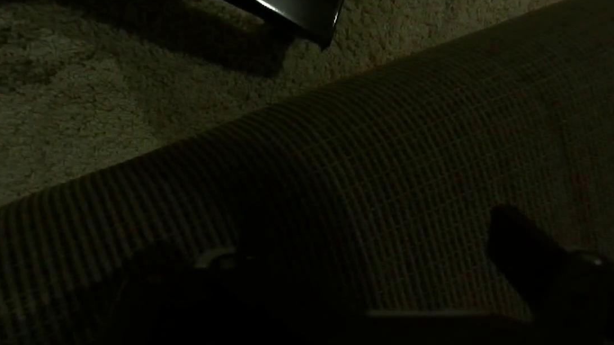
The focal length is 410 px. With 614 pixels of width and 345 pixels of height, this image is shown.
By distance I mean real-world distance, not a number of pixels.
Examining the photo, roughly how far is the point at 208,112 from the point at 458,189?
0.480m

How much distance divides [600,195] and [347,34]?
0.511m

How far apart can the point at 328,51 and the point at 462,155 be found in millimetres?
502

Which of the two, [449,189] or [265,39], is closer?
[449,189]

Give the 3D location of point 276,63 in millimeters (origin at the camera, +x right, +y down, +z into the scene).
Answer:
(-47, -170, 646)

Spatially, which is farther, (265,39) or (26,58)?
(265,39)

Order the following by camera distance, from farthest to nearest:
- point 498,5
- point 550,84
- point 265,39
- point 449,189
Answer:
point 498,5 > point 265,39 > point 550,84 > point 449,189

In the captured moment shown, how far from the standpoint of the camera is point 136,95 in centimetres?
58.4

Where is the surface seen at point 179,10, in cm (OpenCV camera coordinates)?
(-18.3, -23.3, 59.3)

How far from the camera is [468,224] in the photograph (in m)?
0.203

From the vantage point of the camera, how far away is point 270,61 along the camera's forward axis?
25.28 inches

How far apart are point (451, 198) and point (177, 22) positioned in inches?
20.61

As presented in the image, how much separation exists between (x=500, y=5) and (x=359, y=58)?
333 mm

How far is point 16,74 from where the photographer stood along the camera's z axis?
1.762 feet

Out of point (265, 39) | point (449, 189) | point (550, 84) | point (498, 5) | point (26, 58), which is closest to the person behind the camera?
point (449, 189)

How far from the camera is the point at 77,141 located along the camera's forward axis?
0.565 meters

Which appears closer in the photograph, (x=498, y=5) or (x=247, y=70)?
(x=247, y=70)

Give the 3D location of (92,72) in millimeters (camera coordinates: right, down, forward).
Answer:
(-296, -137, 565)

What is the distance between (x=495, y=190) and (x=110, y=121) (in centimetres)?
52.7

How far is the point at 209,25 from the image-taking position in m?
0.608

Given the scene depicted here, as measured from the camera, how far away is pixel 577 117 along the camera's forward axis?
23.8cm

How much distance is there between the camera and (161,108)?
59.6cm

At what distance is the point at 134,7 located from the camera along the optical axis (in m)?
0.574
